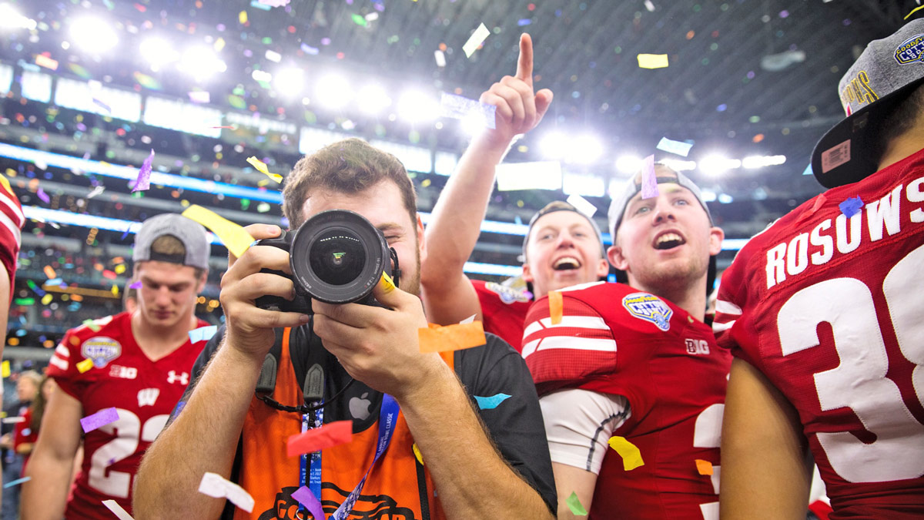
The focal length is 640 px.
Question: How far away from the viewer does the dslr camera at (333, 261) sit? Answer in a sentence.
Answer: From the viewpoint of this photo, the dslr camera at (333, 261) is 0.571 metres away.

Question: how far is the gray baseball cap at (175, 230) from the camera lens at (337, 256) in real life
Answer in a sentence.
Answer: Taking depth into account, the camera lens at (337, 256) and the gray baseball cap at (175, 230) are 0.921 metres apart.

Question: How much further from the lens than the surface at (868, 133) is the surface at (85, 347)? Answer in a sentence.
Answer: Relative to the surface at (868, 133), the surface at (85, 347) is further back by 0.538 metres.

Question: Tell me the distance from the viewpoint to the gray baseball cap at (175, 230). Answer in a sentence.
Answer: The photo places the gray baseball cap at (175, 230) at a depth of 1.346 metres.

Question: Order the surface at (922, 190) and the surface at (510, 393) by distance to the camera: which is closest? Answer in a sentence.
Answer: Between the surface at (922, 190) and the surface at (510, 393), the lens is nearest to the surface at (922, 190).

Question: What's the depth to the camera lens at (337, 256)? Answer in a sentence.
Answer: The range from the camera to the camera lens at (337, 256) is 0.569 metres.

